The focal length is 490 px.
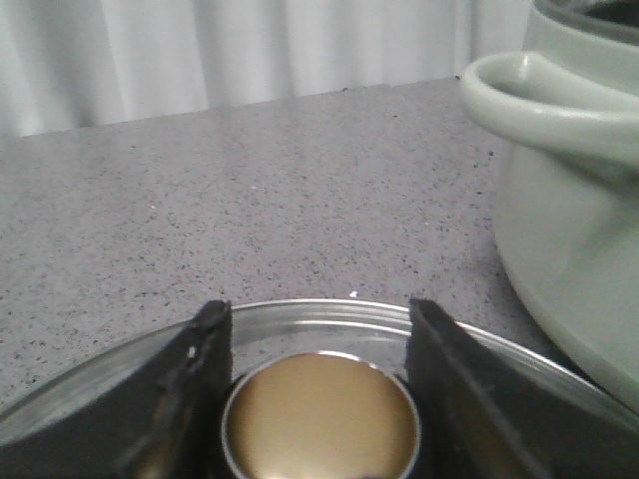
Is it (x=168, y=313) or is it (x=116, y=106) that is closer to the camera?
(x=168, y=313)

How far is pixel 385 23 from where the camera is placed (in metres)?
0.524

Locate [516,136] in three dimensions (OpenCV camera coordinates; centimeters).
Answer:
(5.5, -2.3, 13.8)

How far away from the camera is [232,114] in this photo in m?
0.533

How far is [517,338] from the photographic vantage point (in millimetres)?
221

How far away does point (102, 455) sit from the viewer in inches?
2.39

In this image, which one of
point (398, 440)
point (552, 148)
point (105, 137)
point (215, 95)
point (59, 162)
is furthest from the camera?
point (215, 95)

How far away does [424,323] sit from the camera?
10.0 cm

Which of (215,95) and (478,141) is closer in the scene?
(478,141)

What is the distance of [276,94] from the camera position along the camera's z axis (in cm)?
56.0

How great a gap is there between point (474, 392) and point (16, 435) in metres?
0.197

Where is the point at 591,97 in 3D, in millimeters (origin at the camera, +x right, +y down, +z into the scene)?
(80, -36, 146)

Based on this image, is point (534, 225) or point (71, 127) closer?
point (534, 225)

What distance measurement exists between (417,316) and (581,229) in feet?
0.273

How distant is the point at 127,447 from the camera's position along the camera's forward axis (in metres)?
0.062

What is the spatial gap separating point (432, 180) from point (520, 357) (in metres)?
0.175

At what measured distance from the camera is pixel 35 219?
0.371 metres

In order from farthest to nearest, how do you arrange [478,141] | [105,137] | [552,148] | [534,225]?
[105,137] > [478,141] > [534,225] > [552,148]

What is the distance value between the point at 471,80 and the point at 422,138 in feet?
0.903

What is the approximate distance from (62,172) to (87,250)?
0.155m

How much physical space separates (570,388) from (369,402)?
12.8 centimetres

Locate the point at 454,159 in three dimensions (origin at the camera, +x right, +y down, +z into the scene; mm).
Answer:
(105, -47, 383)

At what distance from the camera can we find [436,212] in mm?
319
